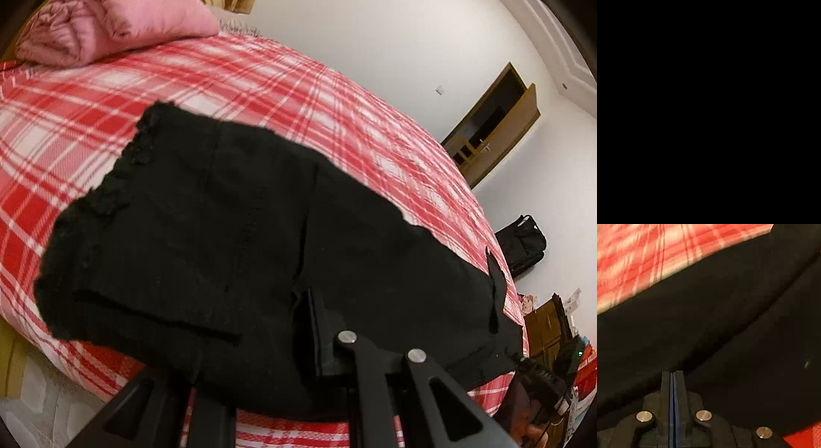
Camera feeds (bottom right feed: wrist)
How far away from the viewer does the spot at pixel x=753, y=355 sit? Use millimetres.
=> 136
The spot at pixel x=788, y=369 is it farther from camera than the pants at x=699, y=310? (yes/no)
=> No.
How far away from the viewer does the spot at pixel x=667, y=409 sit? Use millimetres.
=> 84
